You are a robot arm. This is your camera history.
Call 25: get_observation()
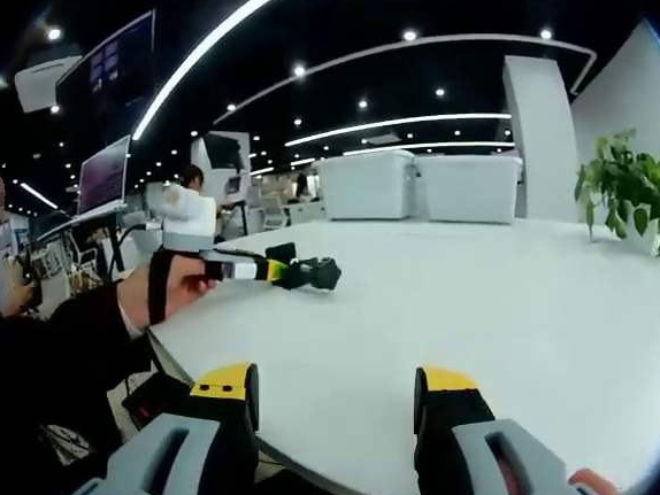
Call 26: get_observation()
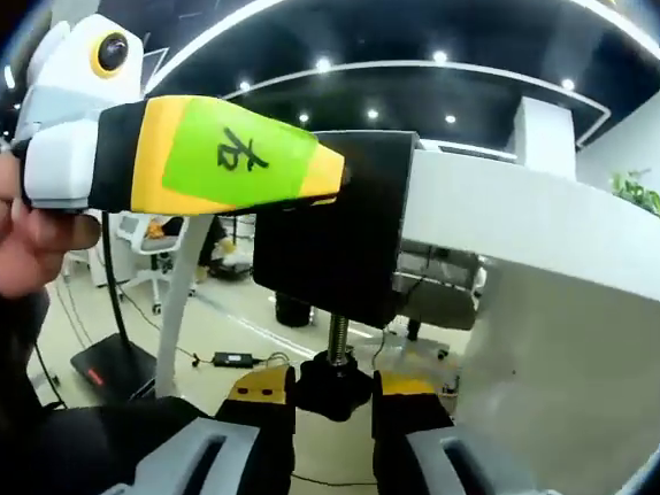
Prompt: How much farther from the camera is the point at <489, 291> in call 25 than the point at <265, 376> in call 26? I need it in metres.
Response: 0.144 m

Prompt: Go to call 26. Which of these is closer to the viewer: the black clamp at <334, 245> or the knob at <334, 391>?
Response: the black clamp

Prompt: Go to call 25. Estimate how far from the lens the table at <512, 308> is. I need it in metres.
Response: 0.186 m

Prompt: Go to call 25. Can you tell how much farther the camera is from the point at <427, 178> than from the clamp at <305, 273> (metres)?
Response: 0.515 m

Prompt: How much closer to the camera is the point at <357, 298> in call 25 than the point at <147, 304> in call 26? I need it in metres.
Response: 0.951 m

